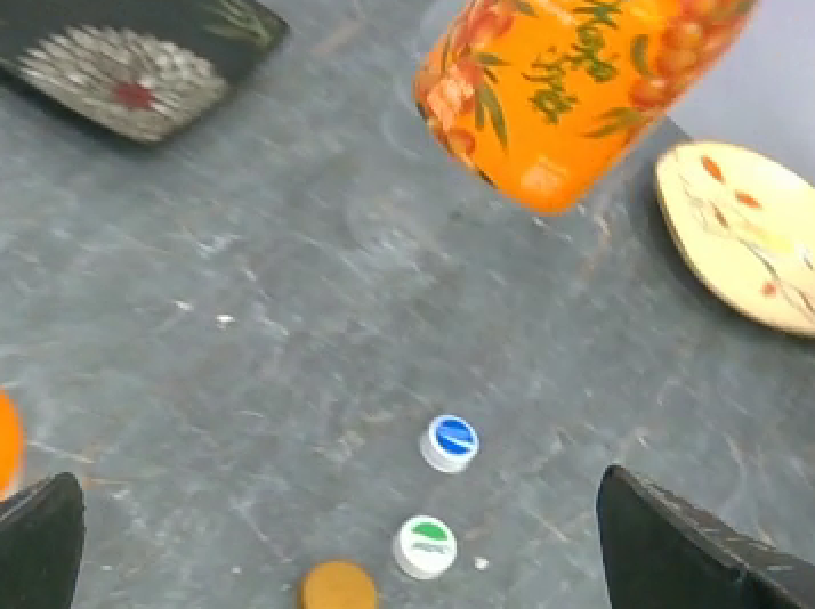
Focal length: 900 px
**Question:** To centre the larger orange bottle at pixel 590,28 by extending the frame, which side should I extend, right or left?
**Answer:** Right

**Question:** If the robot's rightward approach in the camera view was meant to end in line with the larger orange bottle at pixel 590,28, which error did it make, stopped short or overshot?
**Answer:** Stopped short

